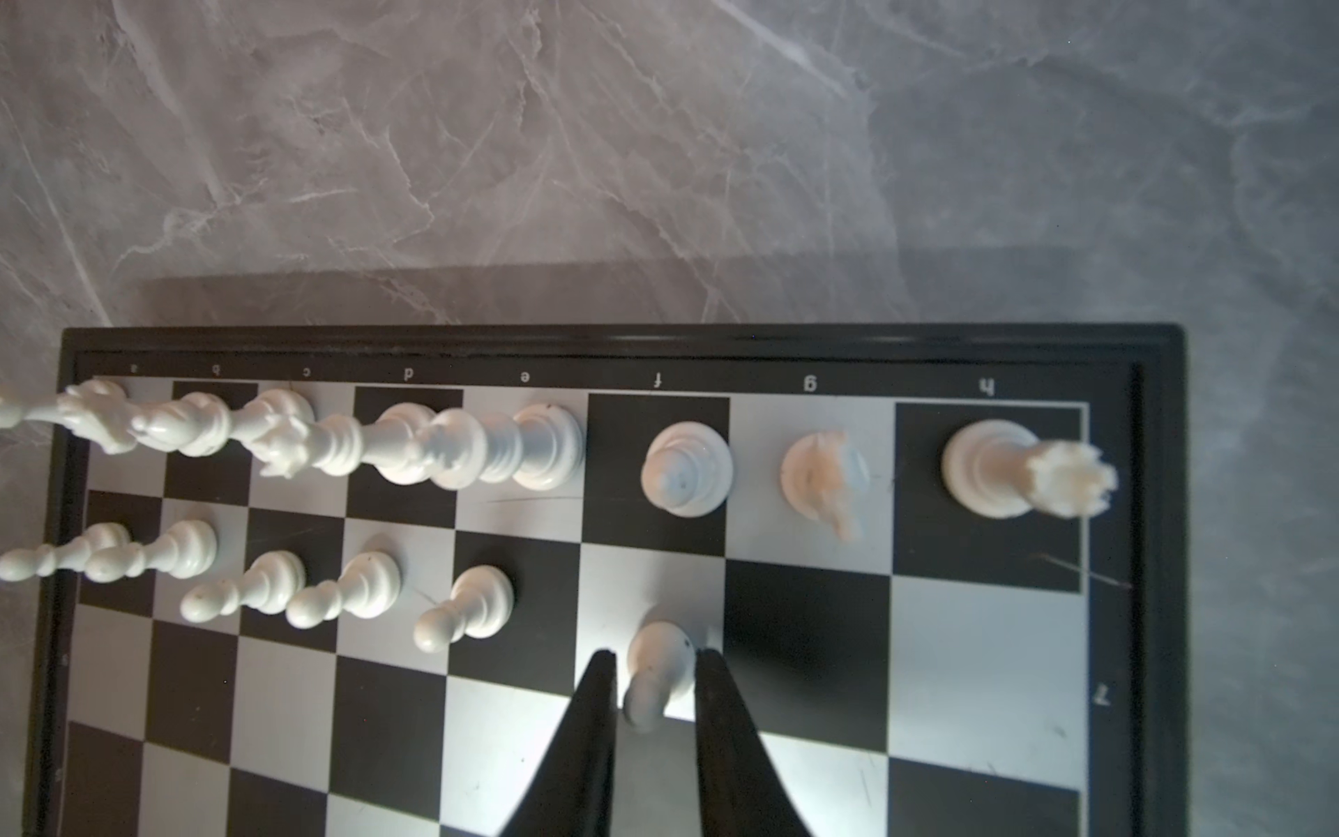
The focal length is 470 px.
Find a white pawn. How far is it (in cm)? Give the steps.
Position in the image: (660, 649)
Opposite edges: (656, 725), (663, 621)
Size in pixels = √((663 - 656)² + (725 - 621)²) = 104 px
True size ≈ 2.2 cm
Depth = focal length × true size / size in pixels = 470 × 2.2 / 104 = 9.9 cm
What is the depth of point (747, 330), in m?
0.11
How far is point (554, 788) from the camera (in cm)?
6.2
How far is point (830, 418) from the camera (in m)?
0.10
